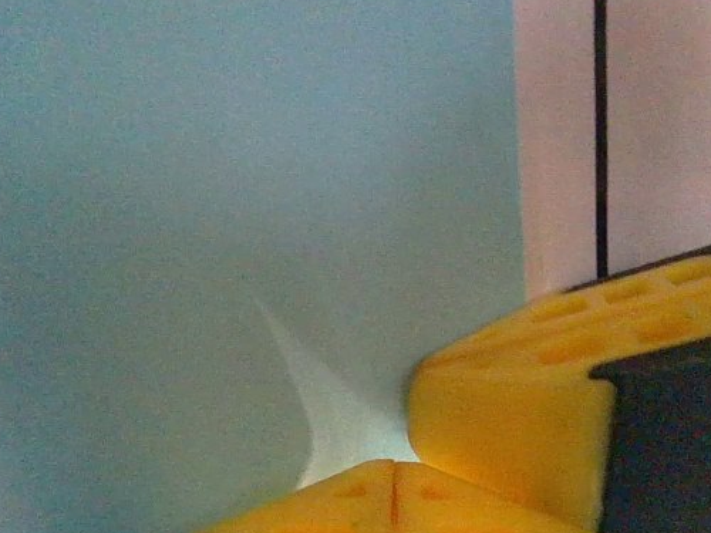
1. What's the range from the camera to point (221, 222)? Answer in a sentence.
It's 0.082 m away.
2. what is distance of point (12, 525) to the camera
Answer in a sentence.
It's 0.074 m away.
3. Please determine how far apart point (64, 76) and the paper near (216, 195) are. Answer in a sentence.
The distance is about 0.023 m.
4. Determine the distance from point (505, 424) to point (78, 493). Answer in a sentence.
It's about 0.060 m.
5. Guess how far the paper near (216, 195) is from the lens. Tell me briefly.
Roughly 0.081 m from the viewpoint.
